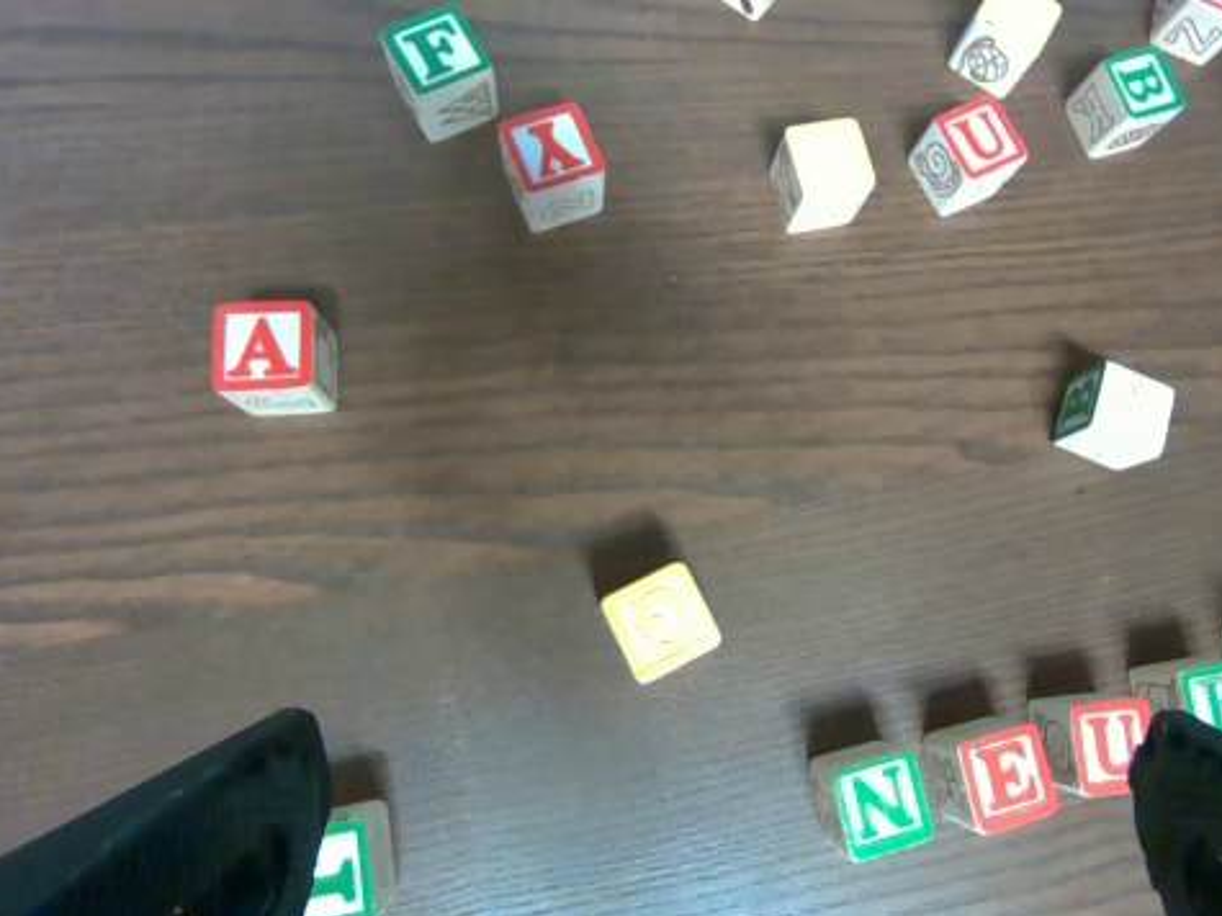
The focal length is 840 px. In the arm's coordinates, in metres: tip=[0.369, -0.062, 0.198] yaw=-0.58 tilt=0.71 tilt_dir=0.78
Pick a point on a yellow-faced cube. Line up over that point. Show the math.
Yellow-faced cube: pixel (657, 616)
Where the gripper would land: (614, 697)
Gap right in the image ≈ 0.011 m
Gap up in the image ≈ 0.027 m
Image right, in the arm's axes = (cos(yaw), sin(yaw)) = (cos(-0.58), sin(-0.58)) = (0.836, -0.548)
Image up, in the arm's axes = (-sin(yaw), cos(yaw)) = (0.548, 0.836)
Move = gap right × image right + gap up × image up = 0.011 × (0.836, -0.548) + 0.027 × (0.548, 0.836) = (0.024, 0.017) m
Target = tip + move = (0.369, -0.062) + (0.024, 0.017) = (0.393, -0.045) m
Distance to move = √(0.024² + 0.017²) = 0.029 m
Lined up already (within 0.02 m)? 0.029 ≥ 0.02, so no
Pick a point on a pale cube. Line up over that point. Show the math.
Pale cube: pixel (1120, 402)
Where the gripper would land: (614, 697)
Gap right in the image ≈ 0.184 m
Gap up in the image ≈ 0.108 m
Image right, in the arm's axes = (cos(yaw), sin(yaw)) = (cos(-0.58), sin(-0.58)) = (0.836, -0.548)
Image up, in the arm's axes = (-sin(yaw), cos(yaw)) = (0.548, 0.836)
Move = gap right × image right + gap up × image up = 0.184 × (0.836, -0.548) + 0.108 × (0.548, 0.836) = (0.213, -0.011) m
Target = tip + move = (0.369, -0.062) + (0.213, -0.011) = (0.582, -0.073) m
Distance to move = √(0.213² + (-0.011)²) = 0.213 m
Lined up already (within 0.02 m)? 0.213 ≥ 0.02, so no
